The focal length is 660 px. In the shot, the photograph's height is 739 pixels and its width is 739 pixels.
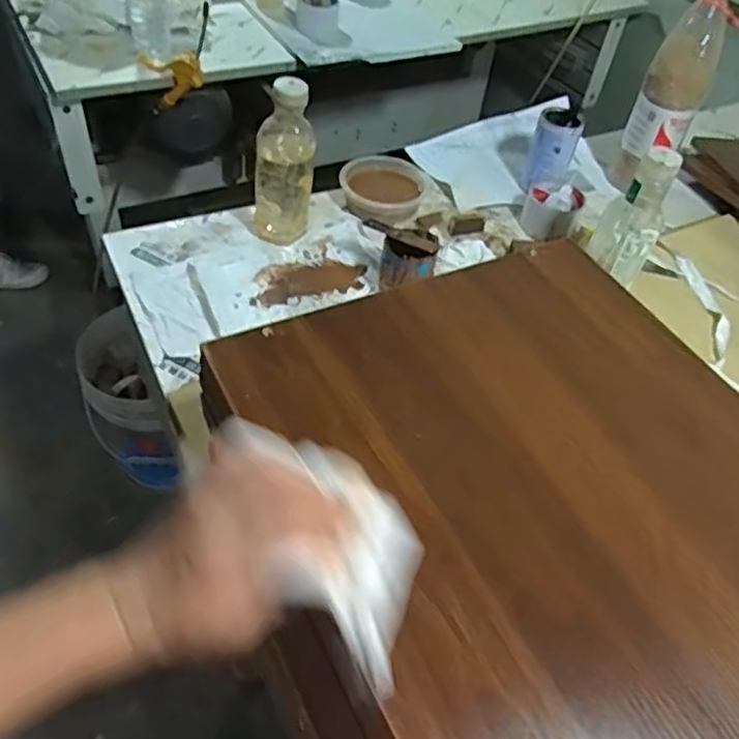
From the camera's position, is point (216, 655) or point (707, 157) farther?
point (707, 157)

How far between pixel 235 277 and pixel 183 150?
65.4 centimetres

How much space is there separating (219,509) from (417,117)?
6.184 ft

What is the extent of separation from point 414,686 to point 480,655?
0.131 ft

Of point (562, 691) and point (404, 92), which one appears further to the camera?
point (404, 92)

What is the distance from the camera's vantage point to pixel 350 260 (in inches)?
34.19

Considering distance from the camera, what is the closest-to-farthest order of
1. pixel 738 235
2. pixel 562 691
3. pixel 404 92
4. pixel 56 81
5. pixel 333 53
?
1. pixel 562 691
2. pixel 738 235
3. pixel 56 81
4. pixel 333 53
5. pixel 404 92

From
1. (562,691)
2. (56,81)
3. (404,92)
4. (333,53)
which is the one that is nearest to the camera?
(562,691)

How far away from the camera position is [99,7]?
1.180 m

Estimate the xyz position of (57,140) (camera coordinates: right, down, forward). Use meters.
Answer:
(-0.537, -0.395, 1.131)

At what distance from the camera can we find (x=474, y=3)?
149.7cm

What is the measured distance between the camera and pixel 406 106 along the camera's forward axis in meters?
1.981

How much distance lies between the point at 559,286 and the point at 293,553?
1.075 ft

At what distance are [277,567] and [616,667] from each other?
0.621 ft

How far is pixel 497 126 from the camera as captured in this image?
110.1cm

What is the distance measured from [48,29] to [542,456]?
118.6 cm

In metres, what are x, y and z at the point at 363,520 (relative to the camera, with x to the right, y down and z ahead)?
(-0.003, 0.086, 0.374)

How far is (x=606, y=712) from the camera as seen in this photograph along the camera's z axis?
1.109ft

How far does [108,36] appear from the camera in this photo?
3.913ft

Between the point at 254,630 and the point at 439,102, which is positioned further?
the point at 439,102

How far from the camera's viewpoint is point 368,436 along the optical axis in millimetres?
436

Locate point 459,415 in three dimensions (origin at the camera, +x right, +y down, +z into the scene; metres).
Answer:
(0.061, 0.032, 0.451)

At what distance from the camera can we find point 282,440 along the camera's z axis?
40.7cm
